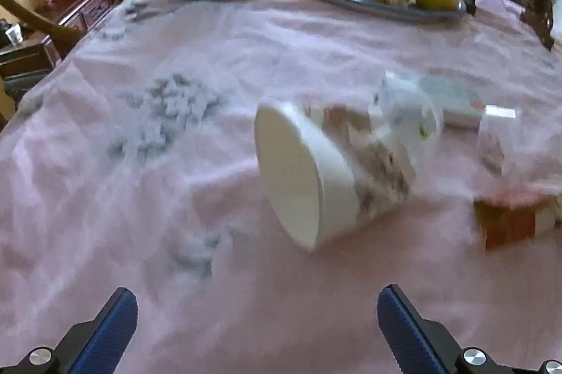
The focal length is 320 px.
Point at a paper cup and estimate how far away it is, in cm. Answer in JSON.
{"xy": [322, 194], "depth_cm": 14.4}
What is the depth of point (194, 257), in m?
0.18
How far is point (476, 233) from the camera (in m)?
0.18
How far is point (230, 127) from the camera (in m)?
0.23
